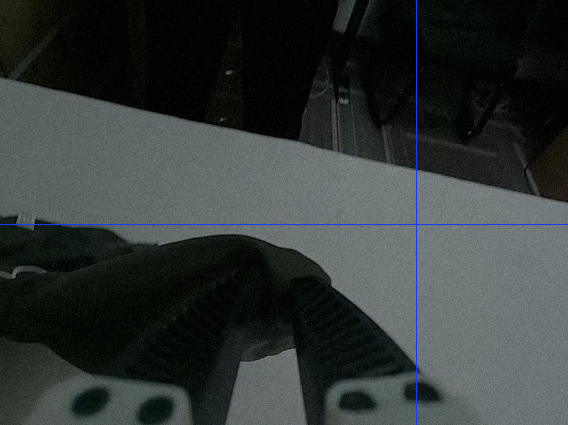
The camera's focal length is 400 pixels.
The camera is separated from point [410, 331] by 40 centimeters.
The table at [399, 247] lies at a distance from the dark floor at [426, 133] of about 139 centimeters.
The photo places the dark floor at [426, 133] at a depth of 172 centimeters.
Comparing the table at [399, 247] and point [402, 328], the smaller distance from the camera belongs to point [402, 328].
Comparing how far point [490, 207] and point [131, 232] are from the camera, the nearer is point [131, 232].
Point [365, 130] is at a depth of 164 centimeters.
